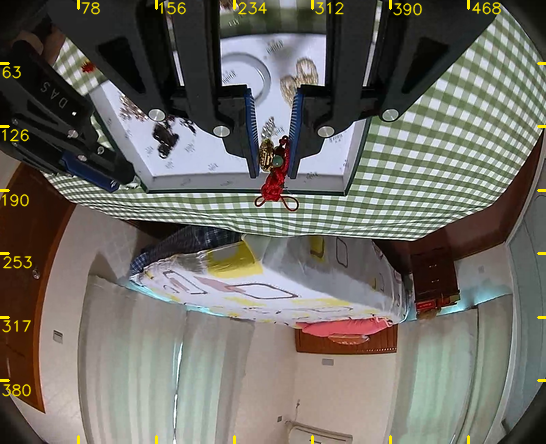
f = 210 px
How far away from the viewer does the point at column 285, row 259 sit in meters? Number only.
0.550
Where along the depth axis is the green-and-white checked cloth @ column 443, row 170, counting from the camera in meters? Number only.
0.247
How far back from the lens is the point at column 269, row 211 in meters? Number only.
0.394
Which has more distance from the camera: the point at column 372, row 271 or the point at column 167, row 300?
point at column 167, row 300
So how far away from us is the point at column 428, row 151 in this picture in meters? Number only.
0.226
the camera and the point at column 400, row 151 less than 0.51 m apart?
yes
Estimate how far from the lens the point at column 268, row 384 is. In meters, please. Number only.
2.009
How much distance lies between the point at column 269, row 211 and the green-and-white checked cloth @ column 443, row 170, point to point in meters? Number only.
0.322
